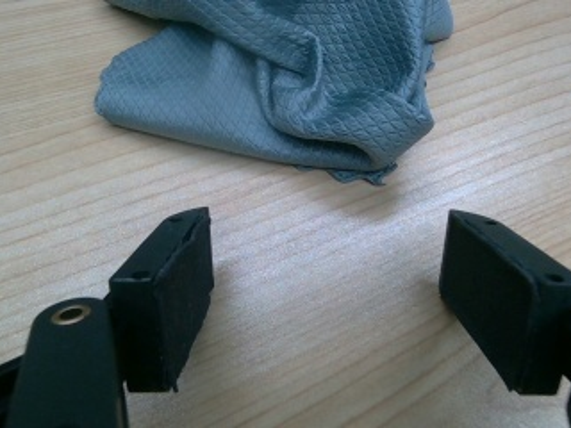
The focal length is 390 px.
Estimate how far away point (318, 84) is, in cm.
12.4
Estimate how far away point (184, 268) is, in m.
0.074
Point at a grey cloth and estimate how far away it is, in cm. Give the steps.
Location: (273, 81)
Edges: (99, 91), (423, 91)
Size in the image = 423 − 99 = 324 px
Real size ≈ 10.4 cm
Distance = focal length × real size / size in the image = 390 × 10.4 / 324 = 12.5 cm
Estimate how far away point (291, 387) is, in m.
0.093
